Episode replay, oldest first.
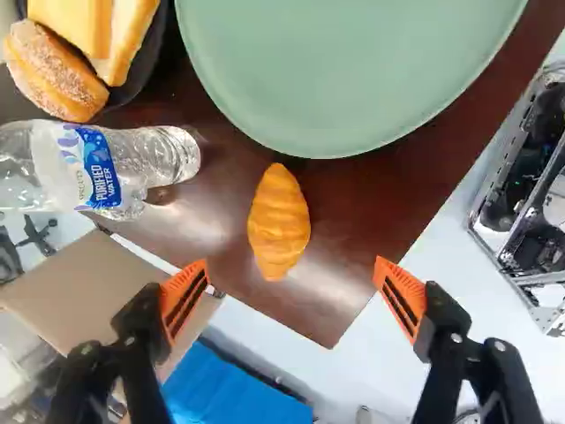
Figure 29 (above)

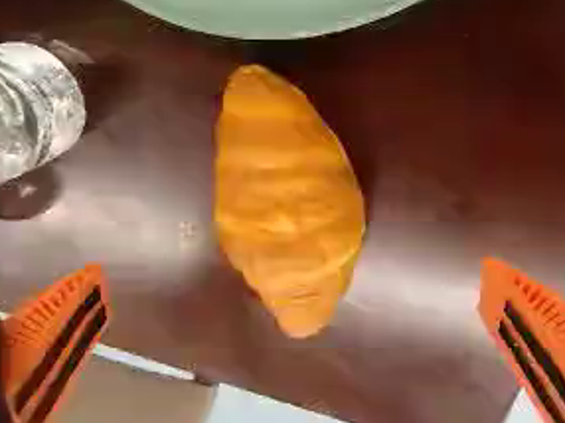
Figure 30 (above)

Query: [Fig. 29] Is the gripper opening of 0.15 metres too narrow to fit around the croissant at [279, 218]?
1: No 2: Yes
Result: 1
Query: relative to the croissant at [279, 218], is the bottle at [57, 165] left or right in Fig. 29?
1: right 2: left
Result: 2
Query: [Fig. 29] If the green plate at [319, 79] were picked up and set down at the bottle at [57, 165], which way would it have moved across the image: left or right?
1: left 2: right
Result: 1
